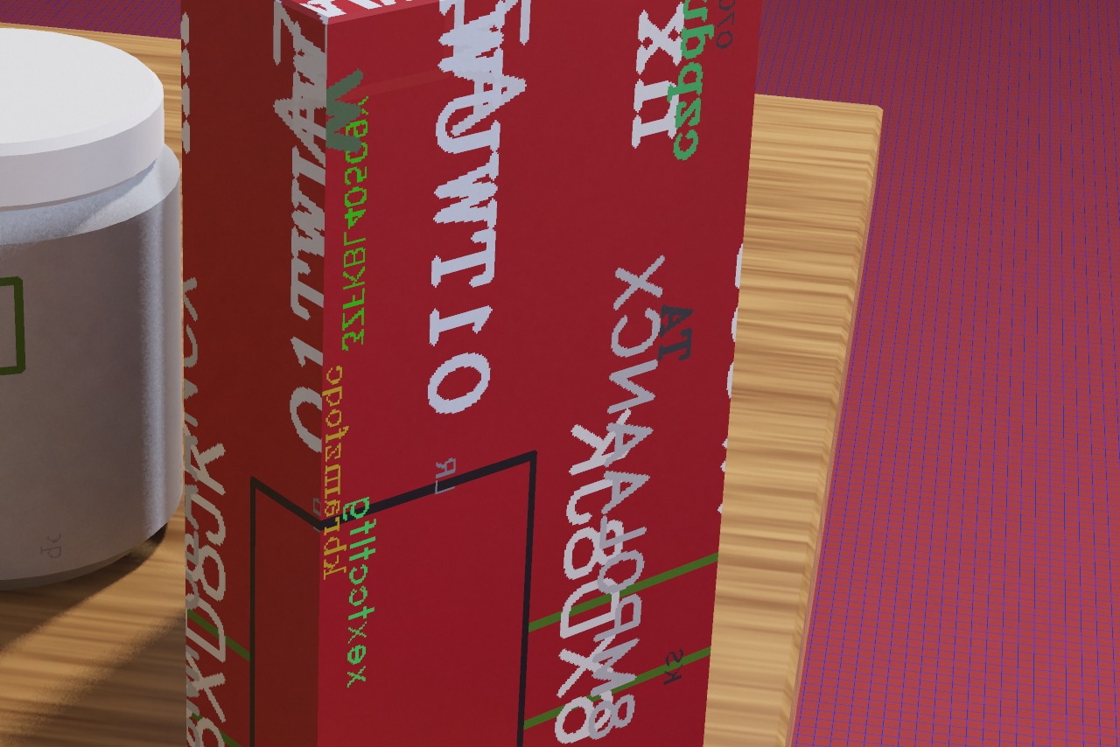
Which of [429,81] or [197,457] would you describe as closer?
[429,81]

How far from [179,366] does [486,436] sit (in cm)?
18.0

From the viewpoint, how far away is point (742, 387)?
75.4cm

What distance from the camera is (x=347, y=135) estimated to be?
45.0 centimetres

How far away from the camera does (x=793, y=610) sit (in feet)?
2.131

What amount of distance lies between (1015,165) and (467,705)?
2.950 meters

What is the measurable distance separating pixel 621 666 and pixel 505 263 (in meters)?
0.093

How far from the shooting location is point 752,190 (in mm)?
881

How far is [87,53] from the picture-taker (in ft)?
2.132

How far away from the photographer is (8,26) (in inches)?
38.81

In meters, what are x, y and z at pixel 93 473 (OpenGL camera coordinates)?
(-0.101, -0.022, -0.633)

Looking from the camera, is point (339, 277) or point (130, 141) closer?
point (339, 277)

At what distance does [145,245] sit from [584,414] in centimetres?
15.3

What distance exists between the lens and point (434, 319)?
47.5 centimetres

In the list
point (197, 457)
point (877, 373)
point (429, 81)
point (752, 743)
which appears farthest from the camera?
point (877, 373)

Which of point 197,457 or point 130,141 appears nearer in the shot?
point 197,457

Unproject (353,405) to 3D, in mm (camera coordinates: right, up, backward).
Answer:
(-33, -5, -471)

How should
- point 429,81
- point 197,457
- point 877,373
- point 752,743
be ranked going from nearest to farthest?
1. point 429,81
2. point 197,457
3. point 752,743
4. point 877,373

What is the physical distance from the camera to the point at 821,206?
2.858 feet

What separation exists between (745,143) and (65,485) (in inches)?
7.66

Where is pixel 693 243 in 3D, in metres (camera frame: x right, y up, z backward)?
(0.023, 0.023, -0.509)

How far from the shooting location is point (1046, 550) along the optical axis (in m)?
2.542

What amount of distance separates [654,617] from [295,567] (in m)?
0.082
